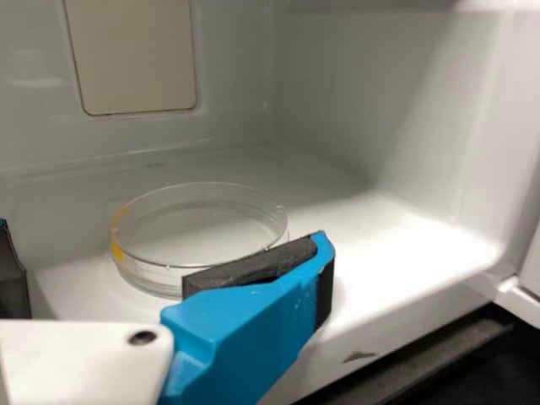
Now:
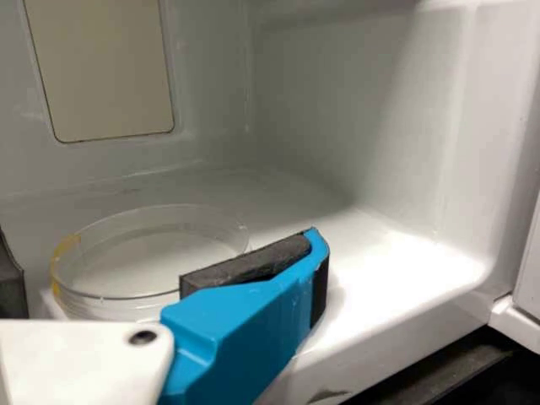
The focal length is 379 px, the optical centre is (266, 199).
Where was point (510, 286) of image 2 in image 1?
[516, 269]
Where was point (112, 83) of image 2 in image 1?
[140, 58]
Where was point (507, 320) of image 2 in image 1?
[511, 297]
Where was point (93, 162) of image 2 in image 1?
[119, 135]
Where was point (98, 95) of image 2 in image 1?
[126, 70]
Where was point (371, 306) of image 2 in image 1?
[397, 282]
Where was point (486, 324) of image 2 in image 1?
[492, 301]
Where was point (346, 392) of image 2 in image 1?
[374, 354]
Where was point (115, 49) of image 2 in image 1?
[144, 24]
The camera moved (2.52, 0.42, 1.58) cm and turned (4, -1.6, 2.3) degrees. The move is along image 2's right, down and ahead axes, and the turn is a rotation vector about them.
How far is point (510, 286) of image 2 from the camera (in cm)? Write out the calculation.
Same point in image 1: (516, 269)
Lens distortion: small
Corrected for the turn = (516, 269) rotated by (-4, 1.6, -2.3) degrees = (539, 288)
Parallax in x = 539 - 510 = 29 px
Pixels from centre = 539 - 266 = 273 px
Depth = (focal length * move right - pixels from centre * move ahead) / parallax = (379 * 2.52 - 273 * 1.58) / 29 = (955.08 - 431.34) / 29 = 523.74 / 29 = 18.1 cm
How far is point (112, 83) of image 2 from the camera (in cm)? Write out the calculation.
Same point in image 1: (140, 58)
Lens distortion: small
Corrected for the turn = (140, 58) rotated by (-4, 1.6, -2.3) degrees = (149, 93)
Parallax in x = 149 - 112 = 37 px
Pixels from centre = 149 - 266 = -117 px
Depth = (focal length * move right - pixels from centre * move ahead) / parallax = (379 * 2.52 - (-117) * 1.58) / 37 = (955.08 - (-184.86)) / 37 = 1139.94 / 37 = 30.8 cm
